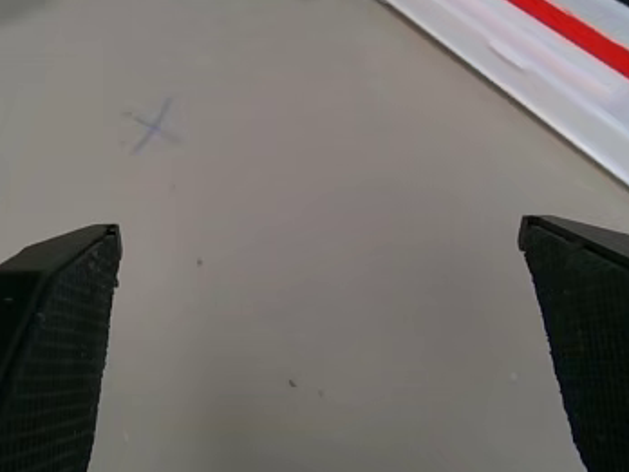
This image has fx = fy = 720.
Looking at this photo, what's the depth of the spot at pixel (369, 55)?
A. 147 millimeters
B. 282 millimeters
B. 282 millimeters
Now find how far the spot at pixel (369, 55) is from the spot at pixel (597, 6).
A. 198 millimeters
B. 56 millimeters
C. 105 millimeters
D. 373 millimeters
C. 105 millimeters
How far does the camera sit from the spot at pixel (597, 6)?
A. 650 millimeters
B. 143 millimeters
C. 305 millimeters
C. 305 millimeters
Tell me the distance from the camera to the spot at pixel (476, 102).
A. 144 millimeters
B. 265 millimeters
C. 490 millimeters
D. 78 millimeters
B. 265 millimeters
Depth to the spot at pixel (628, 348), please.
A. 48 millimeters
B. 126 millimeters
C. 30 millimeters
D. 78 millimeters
D. 78 millimeters
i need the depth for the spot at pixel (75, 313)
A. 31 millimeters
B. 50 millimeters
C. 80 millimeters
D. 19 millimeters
C. 80 millimeters
